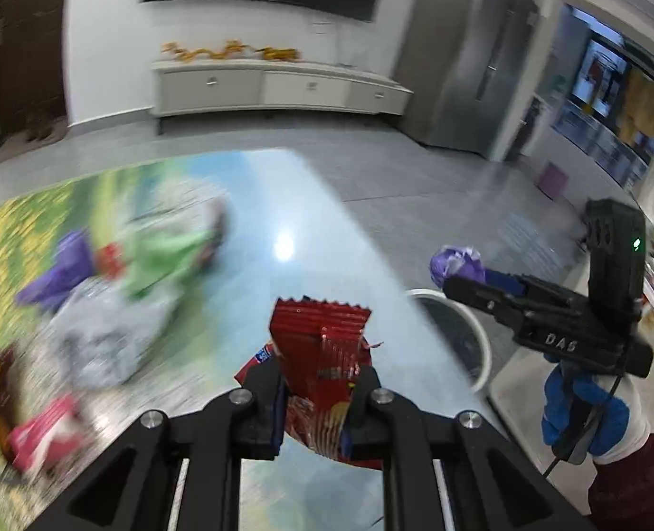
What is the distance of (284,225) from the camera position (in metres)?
0.324

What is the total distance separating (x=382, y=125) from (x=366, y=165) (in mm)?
973

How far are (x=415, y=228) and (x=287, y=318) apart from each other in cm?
125.8

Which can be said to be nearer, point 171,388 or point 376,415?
point 376,415

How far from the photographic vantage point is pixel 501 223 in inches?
62.54

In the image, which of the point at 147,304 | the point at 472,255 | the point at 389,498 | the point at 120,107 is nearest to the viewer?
the point at 389,498

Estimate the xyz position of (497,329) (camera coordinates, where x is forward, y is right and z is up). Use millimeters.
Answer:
(955, 648, -242)

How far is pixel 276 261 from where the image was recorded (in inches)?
11.24

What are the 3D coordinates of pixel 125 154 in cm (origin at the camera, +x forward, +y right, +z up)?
(116.6, -103.8, 57.7)

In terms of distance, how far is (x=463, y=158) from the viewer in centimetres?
228.5

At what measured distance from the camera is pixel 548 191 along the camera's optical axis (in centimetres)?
246.2

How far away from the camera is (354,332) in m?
0.076

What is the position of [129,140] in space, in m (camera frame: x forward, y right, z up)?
(1.268, -1.111, 0.715)

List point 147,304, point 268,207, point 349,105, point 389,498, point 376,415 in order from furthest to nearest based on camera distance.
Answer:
1. point 349,105
2. point 268,207
3. point 147,304
4. point 376,415
5. point 389,498

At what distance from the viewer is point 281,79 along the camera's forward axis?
58.64 inches

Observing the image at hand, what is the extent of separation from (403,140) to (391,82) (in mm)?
485

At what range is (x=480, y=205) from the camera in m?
1.661

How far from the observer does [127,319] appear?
0.543 ft

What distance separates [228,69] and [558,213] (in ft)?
10.327

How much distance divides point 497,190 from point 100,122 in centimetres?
289.8

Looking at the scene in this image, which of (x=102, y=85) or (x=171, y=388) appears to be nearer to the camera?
(x=171, y=388)

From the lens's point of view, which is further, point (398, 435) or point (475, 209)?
point (475, 209)

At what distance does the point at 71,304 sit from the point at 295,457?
0.641 feet
